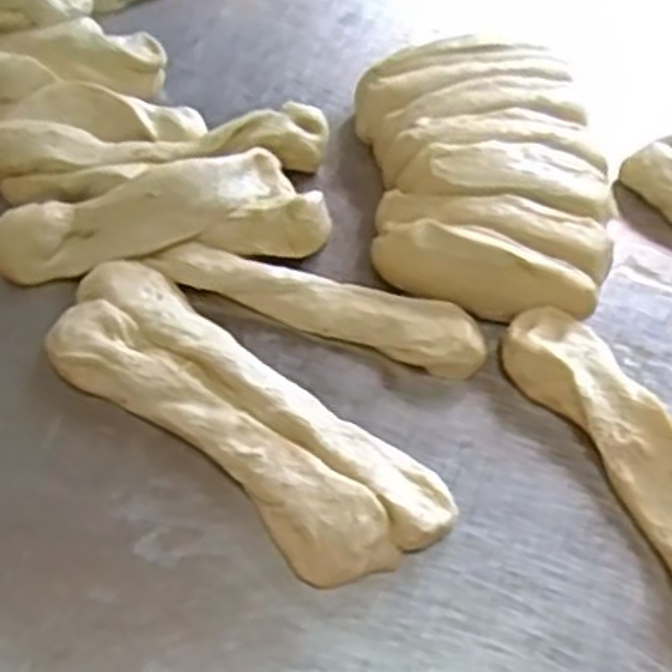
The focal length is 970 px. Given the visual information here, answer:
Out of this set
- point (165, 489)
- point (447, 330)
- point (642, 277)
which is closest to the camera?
point (165, 489)

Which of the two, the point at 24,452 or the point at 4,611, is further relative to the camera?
the point at 24,452

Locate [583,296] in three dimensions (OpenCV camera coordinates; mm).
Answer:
(117, -17, 490)

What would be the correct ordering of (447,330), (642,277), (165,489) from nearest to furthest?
(165,489) < (447,330) < (642,277)

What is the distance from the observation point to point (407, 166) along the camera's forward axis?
51.7 cm

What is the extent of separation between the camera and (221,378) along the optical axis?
446 millimetres

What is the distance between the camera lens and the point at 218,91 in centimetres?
57.9

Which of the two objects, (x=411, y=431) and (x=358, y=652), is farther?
(x=411, y=431)

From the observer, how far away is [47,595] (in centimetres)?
39.1

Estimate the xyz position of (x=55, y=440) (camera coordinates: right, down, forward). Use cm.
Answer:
(-12.9, 4.8, 43.3)

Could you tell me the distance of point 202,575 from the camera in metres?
0.405

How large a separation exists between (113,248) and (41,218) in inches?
1.52

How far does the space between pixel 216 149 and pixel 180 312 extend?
100mm

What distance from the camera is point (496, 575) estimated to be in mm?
421

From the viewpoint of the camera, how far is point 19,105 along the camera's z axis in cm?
52.3

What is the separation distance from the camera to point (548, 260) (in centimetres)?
48.3

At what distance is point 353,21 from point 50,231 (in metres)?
0.256

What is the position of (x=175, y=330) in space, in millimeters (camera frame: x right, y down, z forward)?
(-76, -2, 455)

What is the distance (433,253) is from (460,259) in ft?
0.044

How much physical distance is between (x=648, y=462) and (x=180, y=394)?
21.1 cm

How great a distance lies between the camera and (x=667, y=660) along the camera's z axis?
40.5 centimetres

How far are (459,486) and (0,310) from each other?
237 millimetres
